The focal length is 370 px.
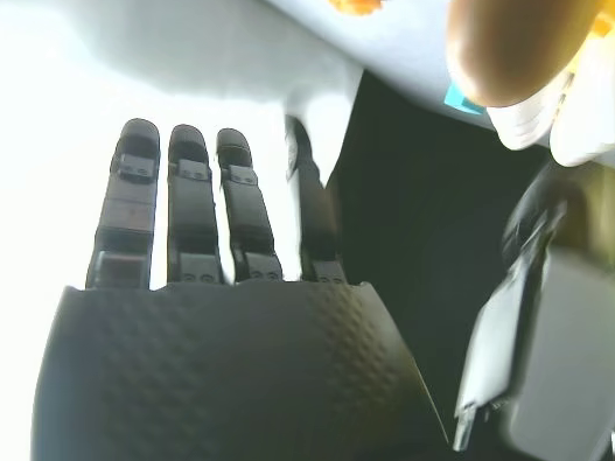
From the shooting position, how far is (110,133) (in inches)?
11.71

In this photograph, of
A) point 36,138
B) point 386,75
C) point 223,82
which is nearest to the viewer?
point 36,138

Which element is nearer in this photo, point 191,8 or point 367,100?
point 191,8

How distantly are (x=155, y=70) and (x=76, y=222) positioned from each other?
0.444 feet

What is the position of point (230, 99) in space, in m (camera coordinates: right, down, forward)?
(-0.074, -0.125, 0.373)

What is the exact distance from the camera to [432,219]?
696mm

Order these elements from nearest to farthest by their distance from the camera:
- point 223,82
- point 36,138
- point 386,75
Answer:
point 36,138, point 223,82, point 386,75

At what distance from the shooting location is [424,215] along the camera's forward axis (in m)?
0.699

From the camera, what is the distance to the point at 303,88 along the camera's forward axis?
44.4 cm

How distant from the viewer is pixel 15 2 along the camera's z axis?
22.1 cm

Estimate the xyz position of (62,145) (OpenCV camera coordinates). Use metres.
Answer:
(-0.175, -0.061, 0.273)

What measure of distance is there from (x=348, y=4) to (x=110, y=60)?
6.69 inches

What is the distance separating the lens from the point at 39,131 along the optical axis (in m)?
0.259

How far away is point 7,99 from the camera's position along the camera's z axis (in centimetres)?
23.8

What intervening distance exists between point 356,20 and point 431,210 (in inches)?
17.30

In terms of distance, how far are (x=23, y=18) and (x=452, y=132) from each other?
67.0cm

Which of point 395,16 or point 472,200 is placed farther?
point 472,200

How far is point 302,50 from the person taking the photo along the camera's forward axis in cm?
42.0

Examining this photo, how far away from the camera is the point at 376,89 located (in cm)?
61.4

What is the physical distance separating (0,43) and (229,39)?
174mm

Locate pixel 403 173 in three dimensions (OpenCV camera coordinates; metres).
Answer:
(0.183, -0.108, 0.716)

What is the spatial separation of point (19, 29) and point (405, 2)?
0.793 ft

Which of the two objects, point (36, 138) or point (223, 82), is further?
point (223, 82)
